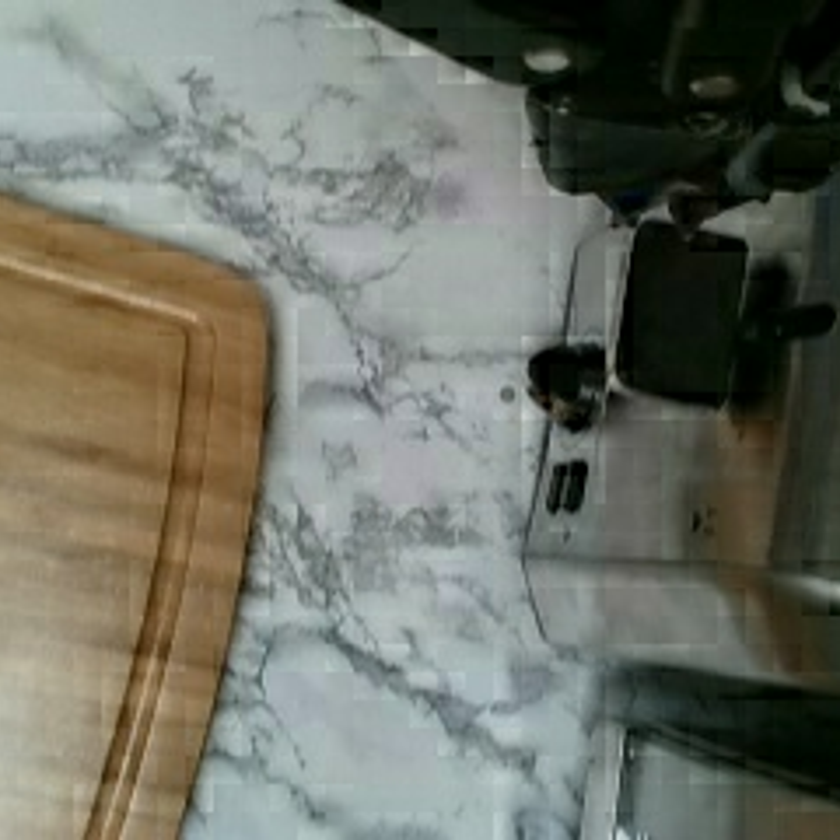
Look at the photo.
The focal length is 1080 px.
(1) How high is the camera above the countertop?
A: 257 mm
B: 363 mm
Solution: B
